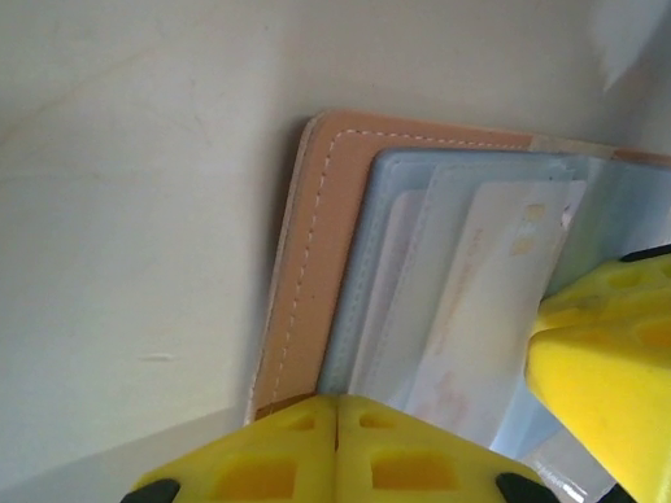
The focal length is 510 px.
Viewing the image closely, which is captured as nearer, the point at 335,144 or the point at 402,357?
the point at 335,144

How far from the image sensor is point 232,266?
77mm

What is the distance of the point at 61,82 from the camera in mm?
53

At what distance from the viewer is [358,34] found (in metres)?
0.07

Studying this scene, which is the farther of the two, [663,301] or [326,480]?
[663,301]

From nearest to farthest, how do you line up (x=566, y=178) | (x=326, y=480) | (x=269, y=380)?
(x=326, y=480) < (x=269, y=380) < (x=566, y=178)

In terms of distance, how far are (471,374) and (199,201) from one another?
83 millimetres

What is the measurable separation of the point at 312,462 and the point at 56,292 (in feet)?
0.13

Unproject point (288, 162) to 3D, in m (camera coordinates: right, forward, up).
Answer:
(-0.007, 0.075, 0.013)

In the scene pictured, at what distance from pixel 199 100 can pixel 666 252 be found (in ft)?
0.44

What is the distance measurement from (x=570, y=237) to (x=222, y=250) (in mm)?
94

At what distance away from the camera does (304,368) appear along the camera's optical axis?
0.288 ft

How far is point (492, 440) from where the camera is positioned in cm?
14.8

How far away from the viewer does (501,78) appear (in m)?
0.10

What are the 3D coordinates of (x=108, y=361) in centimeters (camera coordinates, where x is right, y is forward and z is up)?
(-3.1, 7.0, -1.5)

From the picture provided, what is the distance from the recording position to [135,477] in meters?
0.08

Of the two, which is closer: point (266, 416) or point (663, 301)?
point (266, 416)

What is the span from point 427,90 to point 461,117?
0.01m

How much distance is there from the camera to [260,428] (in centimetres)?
7.8

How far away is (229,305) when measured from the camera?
0.08 m

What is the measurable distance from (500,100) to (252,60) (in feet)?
0.19

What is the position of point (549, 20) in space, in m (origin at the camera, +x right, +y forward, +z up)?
(0.043, 0.101, 0.047)

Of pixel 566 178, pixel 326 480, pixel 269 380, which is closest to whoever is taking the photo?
pixel 326 480
